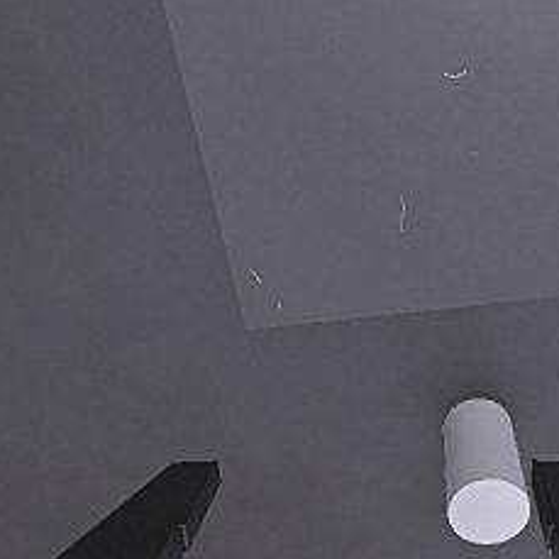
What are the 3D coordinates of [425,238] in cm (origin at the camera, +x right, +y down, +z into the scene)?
(5.5, -1.6, 24.4)

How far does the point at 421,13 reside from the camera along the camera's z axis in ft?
0.715

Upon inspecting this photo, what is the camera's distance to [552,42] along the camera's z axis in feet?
0.694

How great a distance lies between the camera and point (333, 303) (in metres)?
0.261

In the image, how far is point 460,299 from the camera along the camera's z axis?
9.84 inches

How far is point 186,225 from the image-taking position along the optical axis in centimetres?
26.3

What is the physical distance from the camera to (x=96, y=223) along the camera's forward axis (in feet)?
0.886

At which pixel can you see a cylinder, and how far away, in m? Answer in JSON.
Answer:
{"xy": [484, 474], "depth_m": 0.219}

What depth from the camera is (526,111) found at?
22.1 cm

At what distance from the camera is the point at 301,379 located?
278 mm
